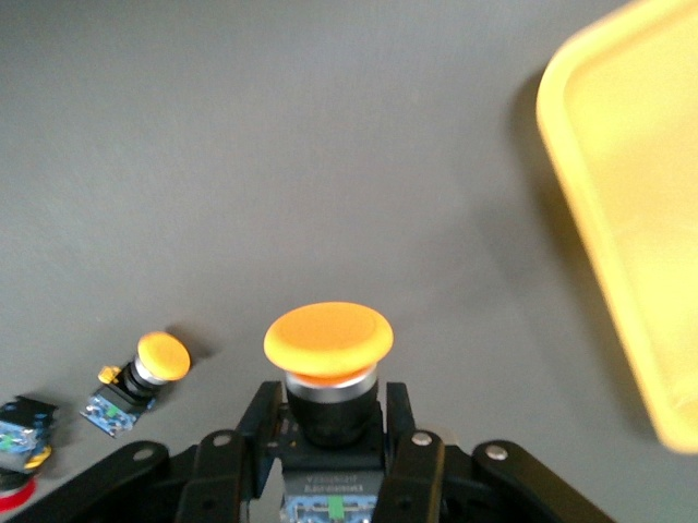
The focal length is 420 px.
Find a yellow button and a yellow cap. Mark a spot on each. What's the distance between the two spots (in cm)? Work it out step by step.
Yellow button: at (331, 338), depth ≈ 12.3 cm
Yellow cap: at (164, 354), depth ≈ 30.2 cm
Gap across the image ≈ 13.6 cm
Depth gap = 30.2 - 12.3 = 17.9 cm
Straight-line distance = √(gap across the image² + depth gap²) = √(13.6² + 17.9²) = 22.5 cm
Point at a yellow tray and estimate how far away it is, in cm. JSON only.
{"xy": [618, 87], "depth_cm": 27.6}
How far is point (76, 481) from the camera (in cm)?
9.9
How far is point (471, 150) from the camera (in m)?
0.288
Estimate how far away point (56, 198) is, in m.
0.286
